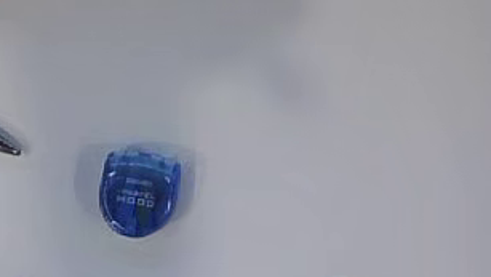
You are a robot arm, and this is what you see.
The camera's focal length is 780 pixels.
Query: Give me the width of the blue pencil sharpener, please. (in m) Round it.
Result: 0.04
